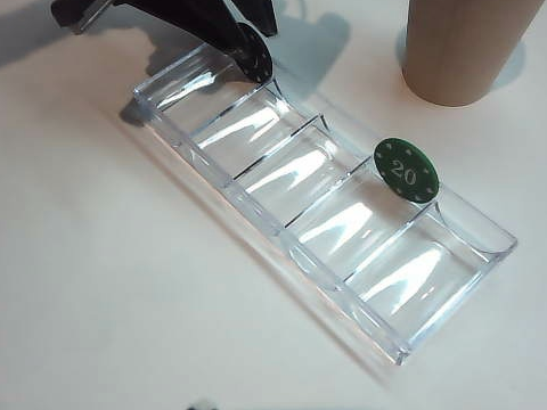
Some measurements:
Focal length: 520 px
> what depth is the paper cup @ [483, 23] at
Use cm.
Around 25.8 cm.
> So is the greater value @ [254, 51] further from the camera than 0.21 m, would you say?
Yes.
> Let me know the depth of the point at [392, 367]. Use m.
I'd estimate 0.239 m.
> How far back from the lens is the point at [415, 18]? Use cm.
I'd say 28.7 cm.
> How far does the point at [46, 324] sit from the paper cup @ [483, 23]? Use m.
Somewhere around 0.260 m.
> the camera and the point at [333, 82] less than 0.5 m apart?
Yes.
